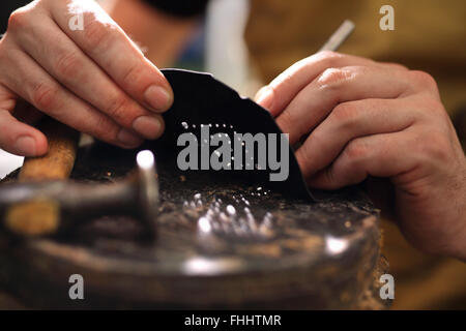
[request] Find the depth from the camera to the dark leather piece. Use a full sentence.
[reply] Along the camera's viewing axis, the dark leather piece is 0.348 m out.
